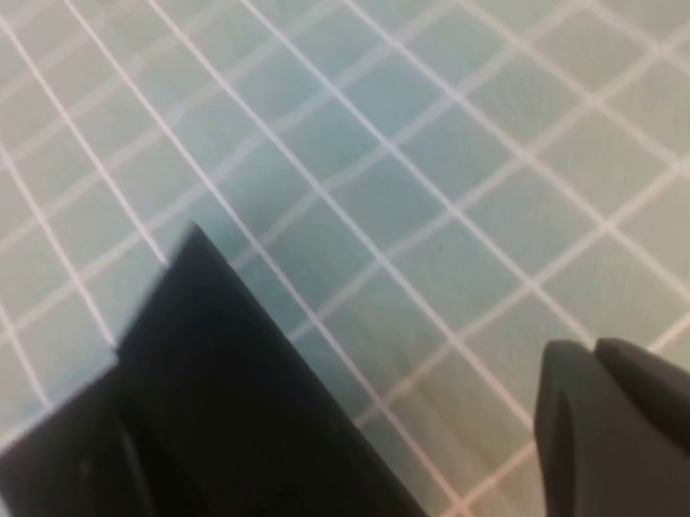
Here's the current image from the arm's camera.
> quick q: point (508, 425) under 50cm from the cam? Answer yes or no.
yes
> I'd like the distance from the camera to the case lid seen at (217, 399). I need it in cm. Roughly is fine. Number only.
22
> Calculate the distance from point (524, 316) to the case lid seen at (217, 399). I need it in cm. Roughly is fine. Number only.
13
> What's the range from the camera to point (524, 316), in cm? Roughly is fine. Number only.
27
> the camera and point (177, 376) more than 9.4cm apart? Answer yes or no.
yes
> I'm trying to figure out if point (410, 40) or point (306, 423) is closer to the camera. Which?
point (306, 423)
